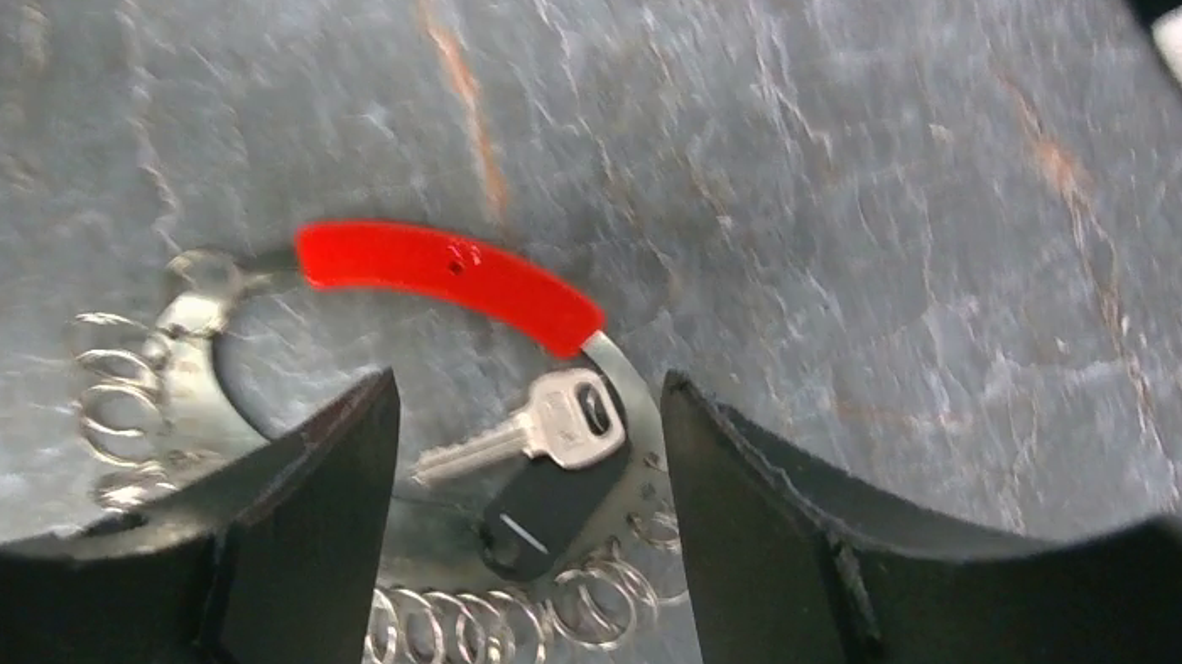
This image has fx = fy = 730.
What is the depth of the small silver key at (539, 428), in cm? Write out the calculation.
True size ≈ 5.6 cm
Opposite edges: (412, 471), (614, 404)
Size in the image = √((614 − 412)² + (471 − 404)²) = 213 px
Distance = focal length × true size ÷ size in the image = 730 × 5.6 ÷ 213 = 19.2 cm
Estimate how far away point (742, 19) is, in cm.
21.0
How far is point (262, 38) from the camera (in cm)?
19.6
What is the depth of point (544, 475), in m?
0.188
